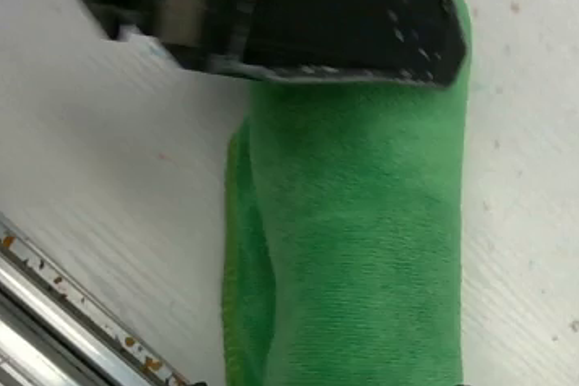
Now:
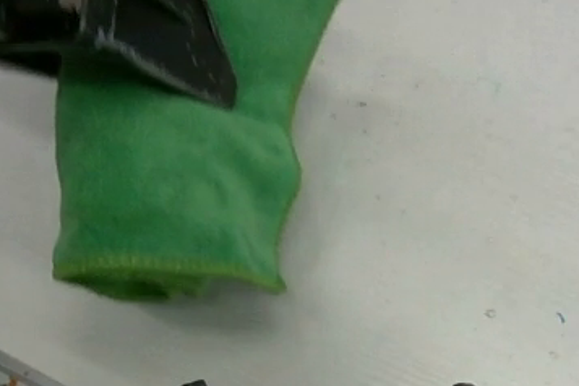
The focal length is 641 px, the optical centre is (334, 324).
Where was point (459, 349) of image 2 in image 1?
[530, 354]
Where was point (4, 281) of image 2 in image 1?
[14, 110]
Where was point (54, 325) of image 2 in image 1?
[70, 188]
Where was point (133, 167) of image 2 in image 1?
moved
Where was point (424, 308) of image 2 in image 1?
[507, 296]
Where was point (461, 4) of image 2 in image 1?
out of view
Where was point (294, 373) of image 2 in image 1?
hidden
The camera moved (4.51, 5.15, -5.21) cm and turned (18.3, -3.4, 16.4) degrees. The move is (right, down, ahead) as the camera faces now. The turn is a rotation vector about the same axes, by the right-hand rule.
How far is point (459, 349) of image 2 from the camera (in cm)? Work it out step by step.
Match in image 1: (530, 354)
Lens distortion: small
Without the rotation = (530, 354) rotated by (-18.3, 3.4, -16.4) degrees = (615, 501)
Disparity in x = 615 - 459 = 156 px
Pixels from centre = 615 - 334 = 281 px
Depth = (focal length * move right - pixels from centre * move ahead) / disparity = (641 * 4.51 - 281 * (-5.21)) / 156 = (2890.91 - (-1464.01)) / 156 = 4354.92 / 156 = 27.9 cm
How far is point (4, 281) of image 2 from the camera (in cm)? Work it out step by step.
Match in image 1: (14, 110)
Lens distortion: small
Without the rotation = (14, 110) rotated by (-18.3, 3.4, -16.4) degrees = (53, 409)
Disparity in y = 409 - 281 = 128 px
Pixels from centre = 409 - 324 = 85 px
Depth = (focal length * move down - pixels from centre * move ahead) / disparity = (641 * 5.15 - 85 * (-5.21)) / 128 = (3301.15 - (-442.85)) / 128 = 3744 / 128 = 29.2 cm
